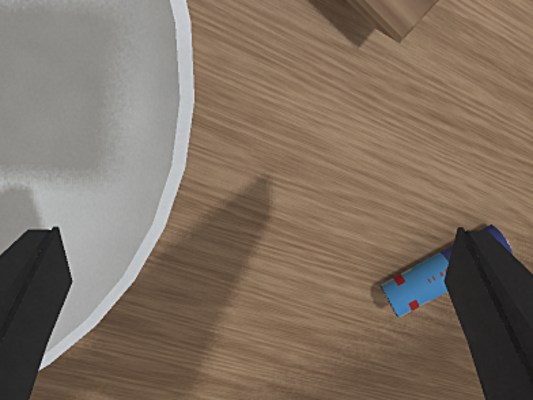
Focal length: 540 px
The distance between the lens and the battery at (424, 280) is 207 millimeters.
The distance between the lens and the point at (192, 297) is 202 millimeters.
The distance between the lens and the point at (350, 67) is 168 millimeters.
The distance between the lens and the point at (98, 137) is 139 millimeters.
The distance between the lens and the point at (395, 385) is 253 millimeters.
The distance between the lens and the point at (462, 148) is 194 millimeters.
